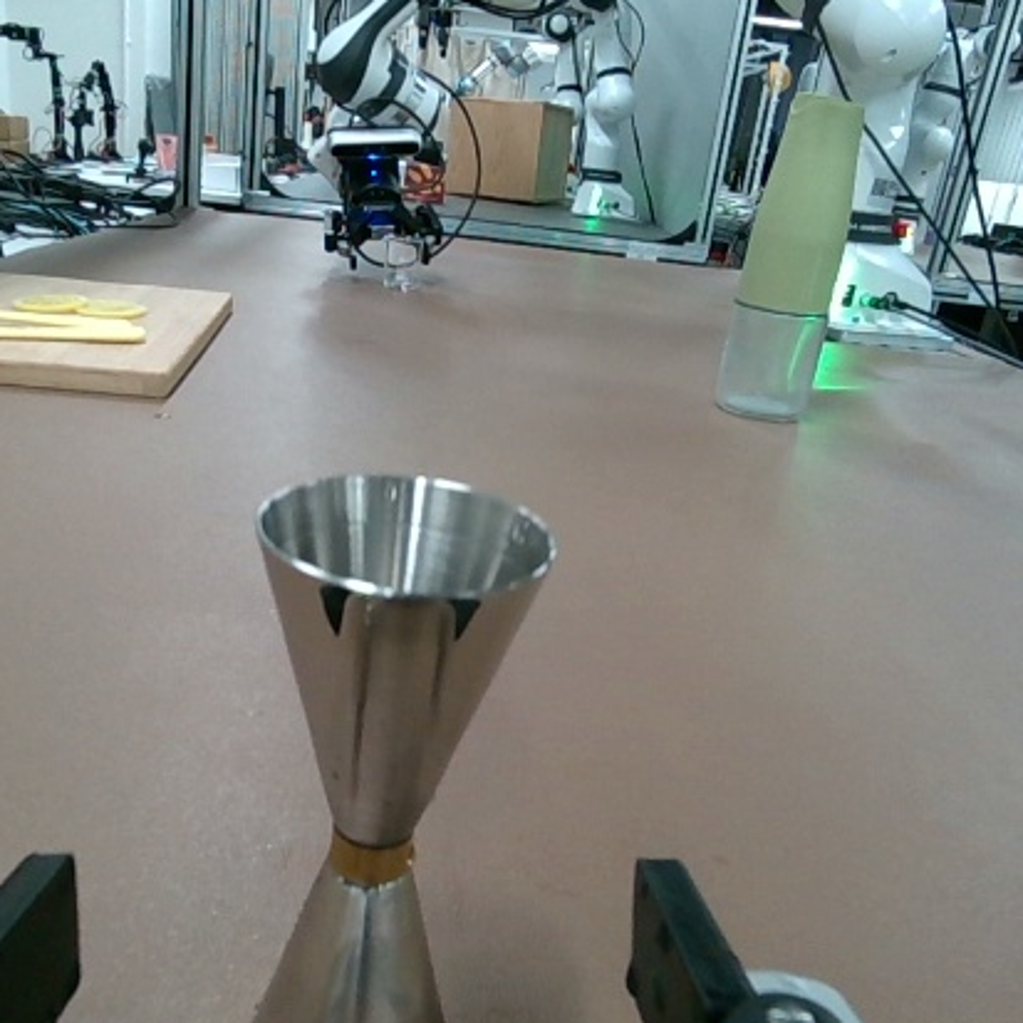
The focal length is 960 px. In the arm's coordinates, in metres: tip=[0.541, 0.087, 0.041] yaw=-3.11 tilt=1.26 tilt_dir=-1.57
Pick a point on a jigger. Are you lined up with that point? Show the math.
Jigger: at (380, 779)
Spot straight below the gripper: (360, 876)
Error right in the picture: about 0.002 m
Error up in the picture: about -0.003 m
Picture right, in the arm's axes = (cos(yaw), sin(yaw)) = (cos(-3.11), sin(-3.11)) = (-1.000, -0.032)
Picture up, in the arm's axes = (-sin(yaw), cos(yaw)) = (0.032, -1.000)
Move = error right * picture right + error up * picture up = 0.002 * (-1.000, -0.032) + (-0.003) * (0.032, -1.000) = (-0.002, 0.003) m
New position = tip + move = (0.541, 0.087) + (-0.002, 0.003) = (0.539, 0.090) m
Distance to move = sqrt((-0.002)^2 + 0.003^2) = 0.004 m
Lined up (within 0.02 m)? 0.004 < 0.02, so yes
